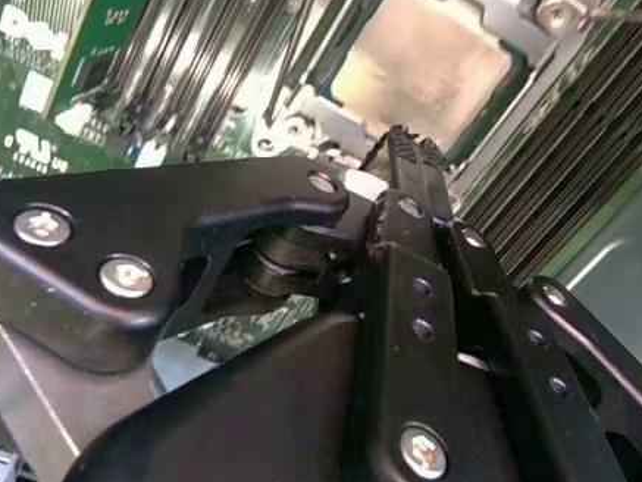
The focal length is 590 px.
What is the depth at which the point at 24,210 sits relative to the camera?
0.240 ft

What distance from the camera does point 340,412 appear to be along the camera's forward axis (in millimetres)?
72

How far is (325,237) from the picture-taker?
4.30 inches

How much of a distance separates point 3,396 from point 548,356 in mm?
75

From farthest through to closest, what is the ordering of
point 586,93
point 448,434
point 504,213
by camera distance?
point 504,213 → point 586,93 → point 448,434

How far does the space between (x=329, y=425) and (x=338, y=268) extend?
4.8 cm

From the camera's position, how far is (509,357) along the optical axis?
0.087 meters

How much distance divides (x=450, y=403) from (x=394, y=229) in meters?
0.044

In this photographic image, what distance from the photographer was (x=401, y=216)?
11.7cm

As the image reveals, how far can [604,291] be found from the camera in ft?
0.638

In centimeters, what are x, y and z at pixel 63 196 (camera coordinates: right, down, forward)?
(-3.3, -0.6, 7.8)

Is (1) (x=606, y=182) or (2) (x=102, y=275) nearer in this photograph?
(2) (x=102, y=275)

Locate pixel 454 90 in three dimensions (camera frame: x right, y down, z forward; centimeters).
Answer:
(4.0, -4.5, 16.9)

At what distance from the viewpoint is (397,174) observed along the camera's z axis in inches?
5.43

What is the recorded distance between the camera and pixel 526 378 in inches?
3.24

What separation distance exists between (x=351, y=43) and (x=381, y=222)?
0.248 feet

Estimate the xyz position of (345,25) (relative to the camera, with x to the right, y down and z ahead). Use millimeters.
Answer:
(7, -62, 163)

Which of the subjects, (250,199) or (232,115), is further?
(232,115)

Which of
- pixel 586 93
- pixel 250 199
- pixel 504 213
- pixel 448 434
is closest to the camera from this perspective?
pixel 448 434

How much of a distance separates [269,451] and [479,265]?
0.214 ft

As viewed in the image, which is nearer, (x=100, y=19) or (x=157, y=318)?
(x=157, y=318)

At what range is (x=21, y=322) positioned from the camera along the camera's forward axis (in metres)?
0.070
